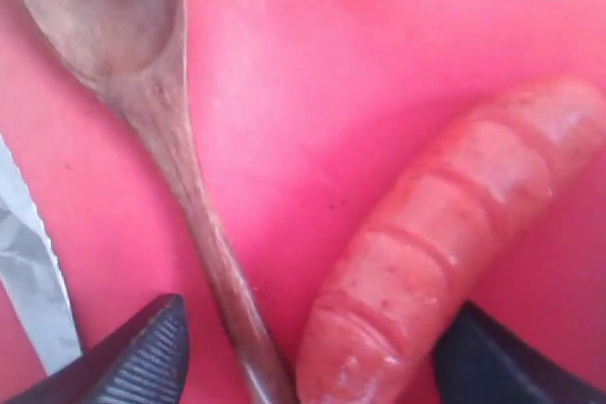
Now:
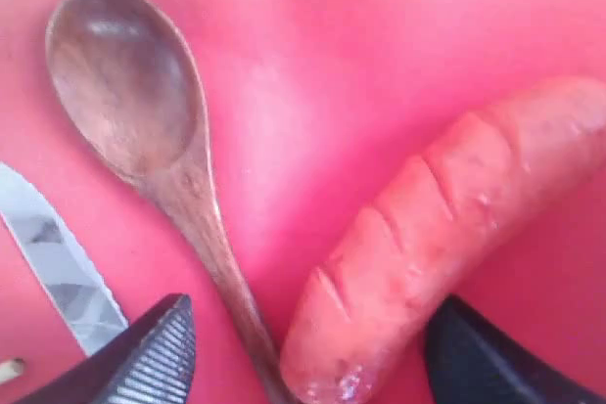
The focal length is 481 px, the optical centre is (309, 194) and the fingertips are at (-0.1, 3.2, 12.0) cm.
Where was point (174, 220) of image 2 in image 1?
[139, 133]
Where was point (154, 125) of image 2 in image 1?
[123, 25]
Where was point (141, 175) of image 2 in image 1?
[104, 79]
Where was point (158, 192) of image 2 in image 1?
[122, 100]
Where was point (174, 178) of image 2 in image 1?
[143, 86]
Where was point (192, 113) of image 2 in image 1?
[170, 16]
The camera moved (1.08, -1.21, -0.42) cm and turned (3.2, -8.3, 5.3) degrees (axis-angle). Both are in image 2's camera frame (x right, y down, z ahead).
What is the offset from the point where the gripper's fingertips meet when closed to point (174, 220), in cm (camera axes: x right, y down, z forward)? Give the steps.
Match in image 1: (139, 133)
Lens distortion: small
Corrected for the turn = (139, 133) rotated by (-3.2, 8.3, -5.3) degrees = (211, 174)
Shift in y = 174 - 220 = -46 px
Pixels from centre = 174 - 194 = -20 px
Depth = (focal length * move down - pixels from centre * move ahead) / shift = (481 * (-1.21) - (-20) * (-0.42)) / (-46) = (-582.01 - 8.4) / (-46) = -590.41 / (-46) = 12.8 cm
Right of the camera = (x - centre x) * depth / focal length = (174 - 309) * 12.8 / 481 = -3.6 cm
Down from the camera = (y - centre y) * depth / focal length = (220 - 194) * 12.8 / 481 = 0.7 cm
Offset = (right, down, depth) - fingertips = (-3.6, 0.7, 12.8) - (-0.1, 3.2, 12.0) = (-3.5, -2.5, 0.8) cm
Would the fingertips close on that exact spot? no
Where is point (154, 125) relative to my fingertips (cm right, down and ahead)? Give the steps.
Match in image 1: (123, 25)
Lens distortion: small
Corrected for the turn = (123, 25) rotated by (-3.2, 8.3, -5.3) degrees = (189, 75)
Shift in y = 75 - 125 = -50 px
Pixels from centre = 75 - 194 = -119 px
Depth = (focal length * move down - pixels from centre * move ahead) / shift = (481 * (-1.21) - (-119) * (-0.42)) / (-50) = (-582.01 - 49.98) / (-50) = -631.99 / (-50) = 12.6 cm
Right of the camera = (x - centre x) * depth / focal length = (154 - 309) * 12.6 / 481 = -4.1 cm
Down from the camera = (y - centre y) * depth / focal length = (125 - 194) * 12.6 / 481 = -1.8 cm
Offset = (right, down, depth) - fingertips = (-4.1, -1.8, 12.6) - (-0.1, 3.2, 12.0) = (-4.0, -5.0, 0.6) cm
Would the fingertips close on that exact spot? no
